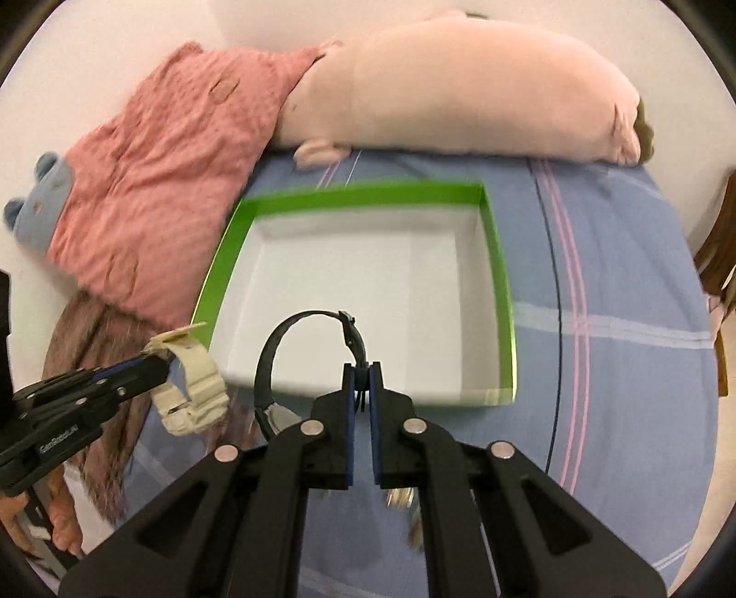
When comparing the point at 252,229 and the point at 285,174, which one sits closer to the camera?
the point at 252,229

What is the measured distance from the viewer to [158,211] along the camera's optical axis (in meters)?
0.29

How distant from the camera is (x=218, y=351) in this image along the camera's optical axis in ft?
0.89

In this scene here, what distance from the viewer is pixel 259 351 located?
0.29 meters

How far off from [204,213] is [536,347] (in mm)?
438

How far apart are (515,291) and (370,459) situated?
0.22 meters

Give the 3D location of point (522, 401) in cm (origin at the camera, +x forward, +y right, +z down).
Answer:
(21.7, 14.5, 9.2)

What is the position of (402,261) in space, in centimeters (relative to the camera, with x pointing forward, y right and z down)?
(30.6, 4.3, -4.2)

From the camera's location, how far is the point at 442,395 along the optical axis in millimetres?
232

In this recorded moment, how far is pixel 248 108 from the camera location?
0.34 metres

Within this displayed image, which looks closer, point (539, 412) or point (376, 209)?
point (539, 412)

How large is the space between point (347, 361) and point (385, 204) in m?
0.17

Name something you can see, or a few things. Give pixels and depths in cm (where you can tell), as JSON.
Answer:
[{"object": "green box", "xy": [499, 276], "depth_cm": 20.9}, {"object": "blue striped bedsheet", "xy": [612, 322]}, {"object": "black watch", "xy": [304, 359], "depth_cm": 27.3}]

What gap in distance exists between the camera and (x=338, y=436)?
7.7cm

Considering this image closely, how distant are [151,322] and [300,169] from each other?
12.90 inches

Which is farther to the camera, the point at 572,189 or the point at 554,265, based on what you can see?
the point at 572,189

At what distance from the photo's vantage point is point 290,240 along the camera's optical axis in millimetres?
351

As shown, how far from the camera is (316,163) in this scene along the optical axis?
0.41 metres
